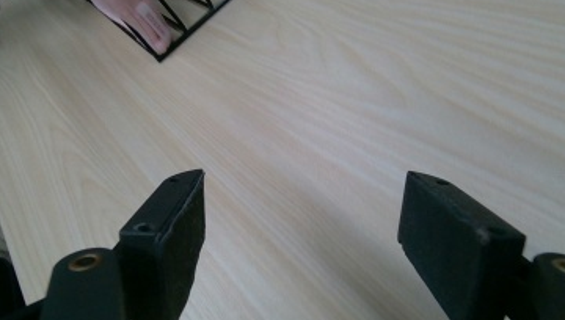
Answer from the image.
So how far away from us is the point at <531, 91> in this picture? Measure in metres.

0.171

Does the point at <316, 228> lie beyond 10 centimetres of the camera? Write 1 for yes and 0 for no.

1

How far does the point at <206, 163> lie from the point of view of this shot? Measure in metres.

0.212

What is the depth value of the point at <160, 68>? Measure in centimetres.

27.6

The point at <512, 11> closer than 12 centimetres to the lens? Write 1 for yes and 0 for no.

0

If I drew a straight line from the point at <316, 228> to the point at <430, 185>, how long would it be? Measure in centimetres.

8.8

